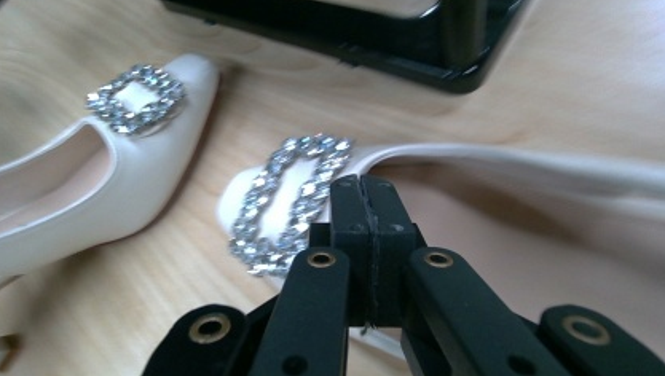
Operator: From the camera, how far is the point at (640, 309)? A rough figure will do. Write numbers in words.
Robot: one hundred twelve millimetres
Operator: Locate a buckle with one point.
Robot: (292, 199)
